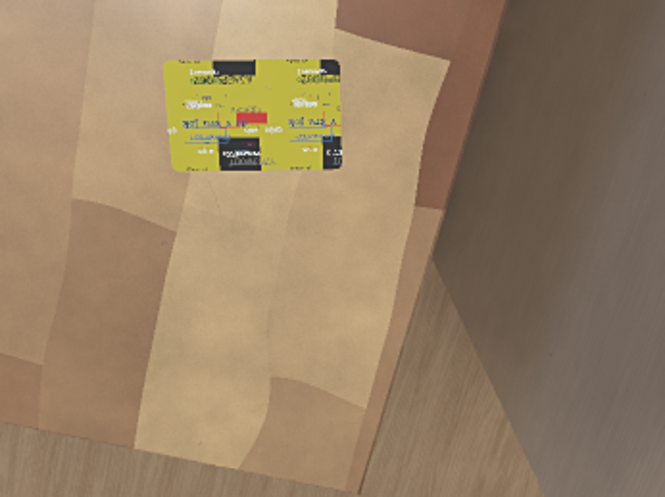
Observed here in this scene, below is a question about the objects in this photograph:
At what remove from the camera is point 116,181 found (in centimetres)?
35.0

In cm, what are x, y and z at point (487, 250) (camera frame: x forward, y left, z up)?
(76.0, -17.7, -0.2)

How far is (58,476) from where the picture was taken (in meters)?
1.199

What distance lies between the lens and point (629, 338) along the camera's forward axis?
0.402 m

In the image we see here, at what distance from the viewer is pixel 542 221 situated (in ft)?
1.977

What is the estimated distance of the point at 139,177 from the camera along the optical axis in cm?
34.9

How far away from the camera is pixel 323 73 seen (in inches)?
13.13

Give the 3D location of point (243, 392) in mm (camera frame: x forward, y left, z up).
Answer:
(379, 50, -81)

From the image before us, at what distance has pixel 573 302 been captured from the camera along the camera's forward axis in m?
0.495

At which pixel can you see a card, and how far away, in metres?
[254,114], 0.339 metres

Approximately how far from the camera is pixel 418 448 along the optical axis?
1.178 metres
